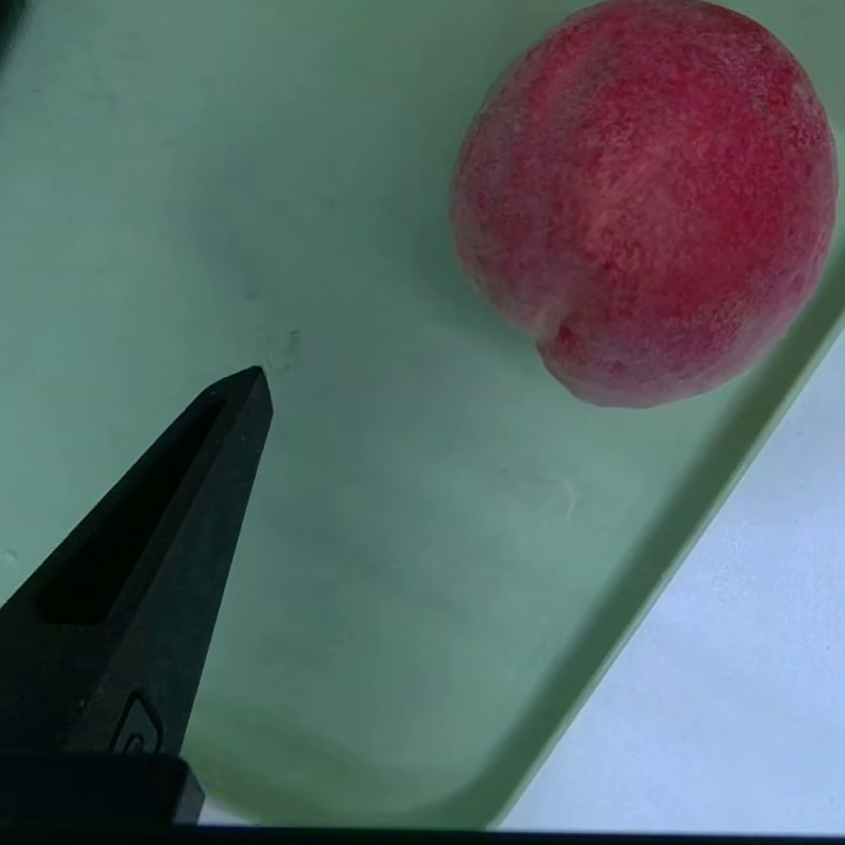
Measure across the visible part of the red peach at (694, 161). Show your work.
Actual size ≈ 6.2 cm
Endpoints: (510, 320), (803, 68)
Size in pixels = √((803 − 510)² + (320 − 68)²) = 386 px
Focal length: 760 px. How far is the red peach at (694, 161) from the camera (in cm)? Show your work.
Depth = focal length × actual size / size in pixels = 760 × 6.2 / 386 = 12.2 cm
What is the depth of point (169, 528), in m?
0.08
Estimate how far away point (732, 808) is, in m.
0.22
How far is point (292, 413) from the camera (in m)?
0.18
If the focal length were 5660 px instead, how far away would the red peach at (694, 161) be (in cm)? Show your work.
Depth = focal length × actual size / size in pixels = 5660 × 6.2 / 386 = 90.9 cm
